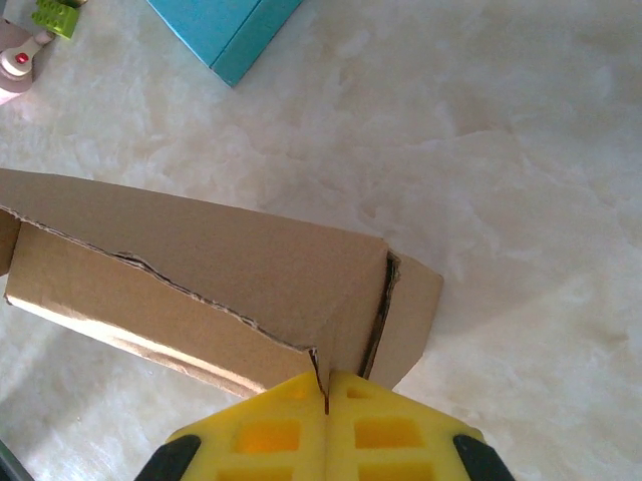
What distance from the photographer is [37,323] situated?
414mm

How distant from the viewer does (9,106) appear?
0.476 metres

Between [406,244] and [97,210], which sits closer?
[97,210]

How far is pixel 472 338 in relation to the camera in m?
0.234

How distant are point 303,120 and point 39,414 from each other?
0.396 metres

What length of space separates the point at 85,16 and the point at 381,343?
19.69 inches

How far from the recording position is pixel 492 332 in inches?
9.07

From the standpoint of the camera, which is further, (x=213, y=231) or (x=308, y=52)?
(x=308, y=52)

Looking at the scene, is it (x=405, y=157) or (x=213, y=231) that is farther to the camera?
(x=405, y=157)

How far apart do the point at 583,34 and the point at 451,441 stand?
25.6 centimetres

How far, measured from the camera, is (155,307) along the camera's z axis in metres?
0.125

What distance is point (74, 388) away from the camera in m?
0.380

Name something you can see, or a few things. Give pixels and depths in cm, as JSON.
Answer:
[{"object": "teal box", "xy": [226, 31], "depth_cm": 29.8}, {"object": "cardboard panel", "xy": [346, 346], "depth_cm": 8.6}]

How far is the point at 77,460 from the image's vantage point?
369mm

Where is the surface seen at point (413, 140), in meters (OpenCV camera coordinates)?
(0.061, -0.069, 0.260)

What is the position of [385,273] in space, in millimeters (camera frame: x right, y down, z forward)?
(17, 7, 103)

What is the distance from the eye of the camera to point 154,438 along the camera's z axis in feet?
1.087

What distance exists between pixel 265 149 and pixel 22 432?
393mm
